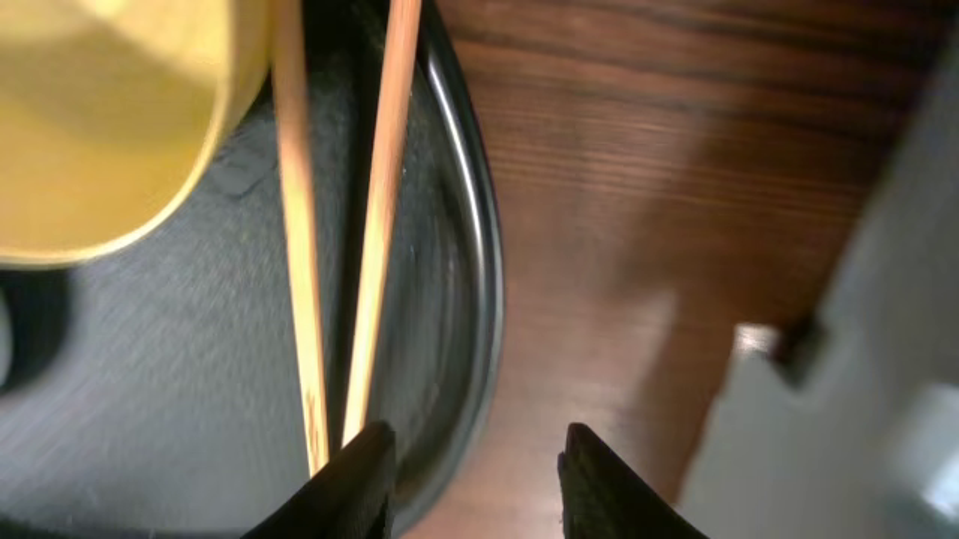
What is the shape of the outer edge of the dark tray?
The visible outer edge of the dark tray is curved.
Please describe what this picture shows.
The picture shows a dark tray on a brown wooden surface, holding a yellow container and a pair of light wooden sticks, with black gripper fingers at the bottom edge and a blurry grey object on the right.
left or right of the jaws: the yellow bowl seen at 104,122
left
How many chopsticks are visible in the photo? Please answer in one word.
Two
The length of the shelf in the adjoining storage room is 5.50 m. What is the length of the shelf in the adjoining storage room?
The shelf in the adjoining storage room is 5.50 m long.
